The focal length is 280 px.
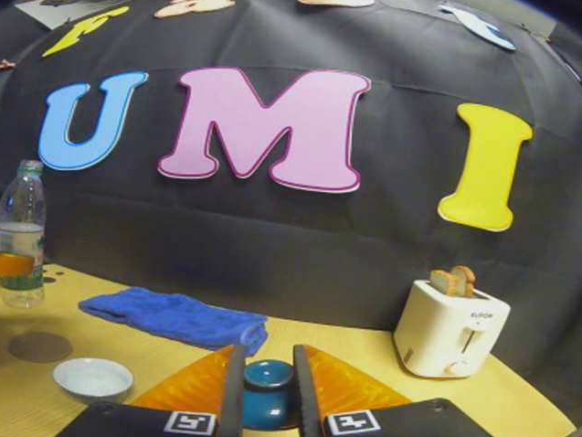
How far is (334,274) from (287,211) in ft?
0.506

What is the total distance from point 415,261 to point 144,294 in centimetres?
52.7

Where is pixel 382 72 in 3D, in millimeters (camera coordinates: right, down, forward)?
(186, -337, 442)

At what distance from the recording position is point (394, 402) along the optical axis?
0.231ft

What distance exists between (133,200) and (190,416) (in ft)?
1.784

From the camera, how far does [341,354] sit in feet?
1.266

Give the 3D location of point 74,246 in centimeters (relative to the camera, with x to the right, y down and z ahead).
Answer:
(-54.8, 5.6, 53.6)

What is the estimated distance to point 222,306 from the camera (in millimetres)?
519

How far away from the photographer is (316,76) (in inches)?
17.72

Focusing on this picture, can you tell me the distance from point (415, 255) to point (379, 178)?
0.170 metres

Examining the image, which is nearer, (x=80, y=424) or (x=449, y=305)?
(x=80, y=424)

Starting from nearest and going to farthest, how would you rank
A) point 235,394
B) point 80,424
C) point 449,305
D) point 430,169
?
point 80,424, point 235,394, point 449,305, point 430,169

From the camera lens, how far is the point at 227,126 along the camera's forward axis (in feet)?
1.536

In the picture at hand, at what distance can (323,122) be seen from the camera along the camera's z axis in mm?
458

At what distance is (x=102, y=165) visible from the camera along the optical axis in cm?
49.5

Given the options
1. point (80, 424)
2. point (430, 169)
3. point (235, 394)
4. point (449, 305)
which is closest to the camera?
point (80, 424)

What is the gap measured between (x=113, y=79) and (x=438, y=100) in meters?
0.716

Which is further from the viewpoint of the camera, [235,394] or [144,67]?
[144,67]

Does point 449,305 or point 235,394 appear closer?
point 235,394

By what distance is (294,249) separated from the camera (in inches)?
19.30

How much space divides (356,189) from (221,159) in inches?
9.59

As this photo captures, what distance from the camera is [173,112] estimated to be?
18.58 inches

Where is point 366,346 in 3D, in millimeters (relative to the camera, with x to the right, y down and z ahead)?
(140, 247, 424)
